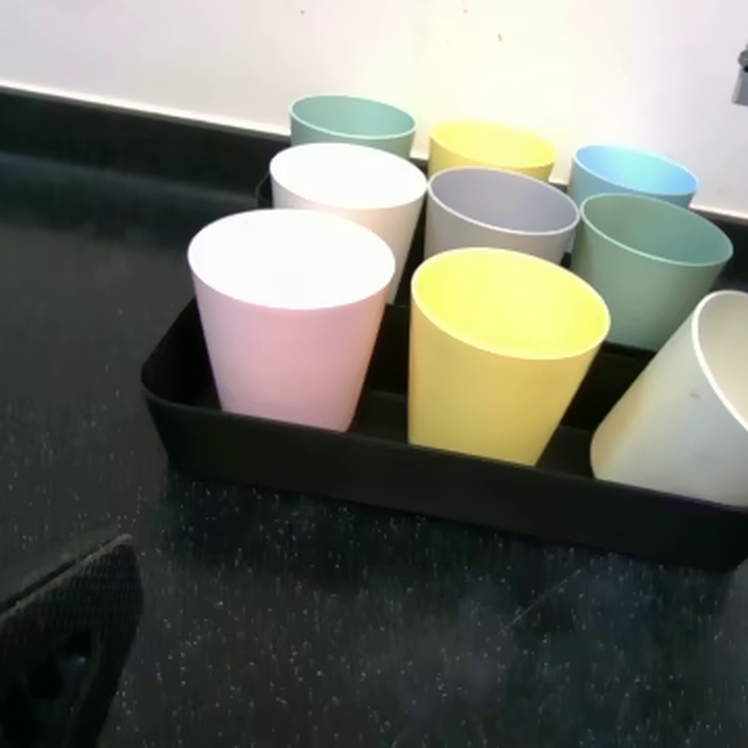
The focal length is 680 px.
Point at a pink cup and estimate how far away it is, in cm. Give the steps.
Pixel: (294, 269)
Edge pixels: (265, 416), (300, 211)
Size in the image = √((300 − 265)² + (416 − 211)²) = 208 px
Real size ≈ 8.6 cm
Depth = focal length × real size / size in the image = 680 × 8.6 / 208 = 28.1 cm
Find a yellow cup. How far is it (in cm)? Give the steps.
Pixel: (510, 318)
Edge pixels: (482, 456), (519, 253)
Size in the image = √((519 − 482)² + (456 − 253)²) = 206 px
Real size ≈ 8.6 cm
Depth = focal length × real size / size in the image = 680 × 8.6 / 206 = 28.4 cm
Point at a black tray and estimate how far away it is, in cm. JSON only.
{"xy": [358, 466], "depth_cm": 26.1}
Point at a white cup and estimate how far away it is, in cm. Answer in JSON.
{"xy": [726, 435], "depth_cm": 23.0}
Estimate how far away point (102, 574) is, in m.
0.088
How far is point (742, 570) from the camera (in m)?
0.277
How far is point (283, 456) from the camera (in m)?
0.261
